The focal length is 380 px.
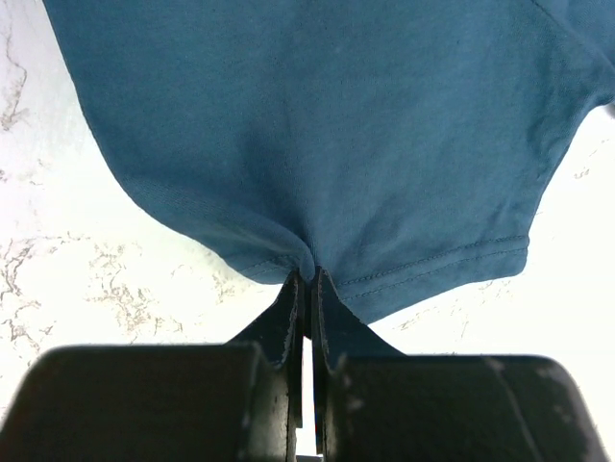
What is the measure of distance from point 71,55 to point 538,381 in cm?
14.6

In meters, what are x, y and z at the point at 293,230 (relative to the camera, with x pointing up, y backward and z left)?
(0.001, -0.151, 0.008)

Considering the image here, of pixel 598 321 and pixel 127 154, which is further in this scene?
pixel 598 321

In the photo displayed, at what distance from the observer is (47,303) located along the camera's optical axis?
0.150 metres

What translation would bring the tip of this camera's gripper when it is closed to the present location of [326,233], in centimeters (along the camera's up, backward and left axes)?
(1.8, -0.7, -0.7)

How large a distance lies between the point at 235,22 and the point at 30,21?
62 millimetres

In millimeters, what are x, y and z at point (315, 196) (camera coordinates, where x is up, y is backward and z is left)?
(14, -150, -1)

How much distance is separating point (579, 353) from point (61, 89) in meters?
0.300

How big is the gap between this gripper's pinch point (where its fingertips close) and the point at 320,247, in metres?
0.016

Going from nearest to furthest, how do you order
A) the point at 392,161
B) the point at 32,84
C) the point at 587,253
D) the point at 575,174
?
the point at 32,84, the point at 392,161, the point at 575,174, the point at 587,253

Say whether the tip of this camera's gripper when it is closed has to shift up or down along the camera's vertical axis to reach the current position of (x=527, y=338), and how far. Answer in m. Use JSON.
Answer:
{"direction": "down", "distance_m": 0.043}

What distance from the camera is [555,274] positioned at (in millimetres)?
202

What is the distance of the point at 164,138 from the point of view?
0.132 meters

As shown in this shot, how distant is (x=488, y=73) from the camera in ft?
0.492

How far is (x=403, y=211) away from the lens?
6.40 inches

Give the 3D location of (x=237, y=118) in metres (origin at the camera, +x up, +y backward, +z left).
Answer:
(0.041, -0.135, 0.027)

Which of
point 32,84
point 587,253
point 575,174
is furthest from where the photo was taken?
point 587,253

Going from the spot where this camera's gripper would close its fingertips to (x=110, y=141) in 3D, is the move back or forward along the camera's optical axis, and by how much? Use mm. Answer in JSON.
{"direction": "back", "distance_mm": 19}

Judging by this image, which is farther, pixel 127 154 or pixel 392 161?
pixel 392 161

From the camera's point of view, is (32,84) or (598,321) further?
(598,321)

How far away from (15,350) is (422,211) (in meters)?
0.182

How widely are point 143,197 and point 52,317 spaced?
2.63 inches

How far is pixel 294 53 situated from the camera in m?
0.131

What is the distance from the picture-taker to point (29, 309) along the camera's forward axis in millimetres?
149

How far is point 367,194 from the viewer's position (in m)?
0.156

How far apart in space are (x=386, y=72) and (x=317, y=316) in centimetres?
9.4

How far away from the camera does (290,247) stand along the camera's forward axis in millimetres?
153
